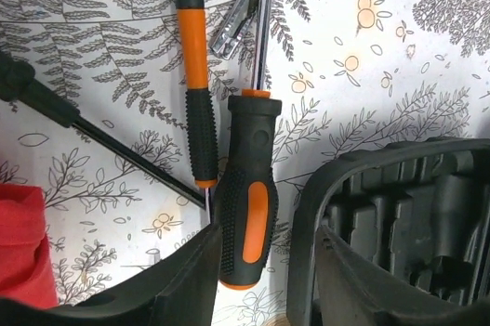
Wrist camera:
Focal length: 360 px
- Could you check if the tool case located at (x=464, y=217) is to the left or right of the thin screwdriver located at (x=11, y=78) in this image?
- right
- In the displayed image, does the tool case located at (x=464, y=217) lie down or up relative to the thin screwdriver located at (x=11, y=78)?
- down
